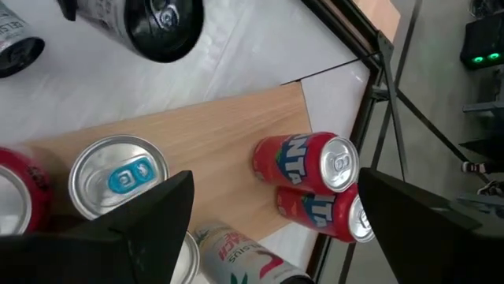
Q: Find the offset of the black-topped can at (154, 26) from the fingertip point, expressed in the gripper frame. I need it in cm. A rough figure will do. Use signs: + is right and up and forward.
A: -7, 7, 7
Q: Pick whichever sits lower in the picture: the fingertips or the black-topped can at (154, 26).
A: the fingertips
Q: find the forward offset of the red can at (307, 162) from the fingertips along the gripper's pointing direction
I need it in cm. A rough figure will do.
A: 13
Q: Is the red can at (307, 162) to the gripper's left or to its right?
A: right
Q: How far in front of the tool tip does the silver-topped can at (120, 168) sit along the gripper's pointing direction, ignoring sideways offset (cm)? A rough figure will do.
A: 3
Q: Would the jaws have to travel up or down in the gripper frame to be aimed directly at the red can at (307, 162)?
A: down
